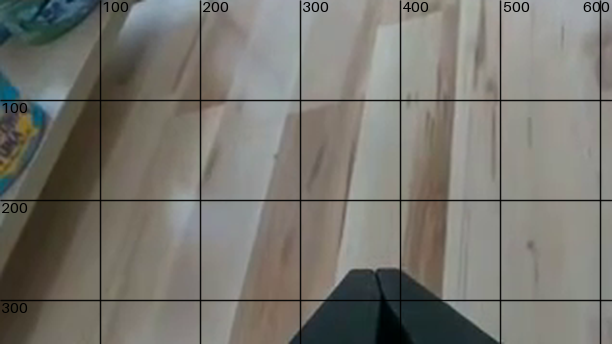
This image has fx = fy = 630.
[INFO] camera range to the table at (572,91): 24.1 centimetres.
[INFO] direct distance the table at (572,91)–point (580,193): 4.9 centimetres.
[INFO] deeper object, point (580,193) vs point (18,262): Point (18,262).
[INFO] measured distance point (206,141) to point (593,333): 21.7 centimetres.
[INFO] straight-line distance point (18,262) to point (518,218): 27.4 centimetres.
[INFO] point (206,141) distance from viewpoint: 33.6 centimetres.
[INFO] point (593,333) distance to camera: 18.4 centimetres.
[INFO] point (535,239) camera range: 21.1 centimetres.
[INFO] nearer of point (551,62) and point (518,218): Point (518,218).
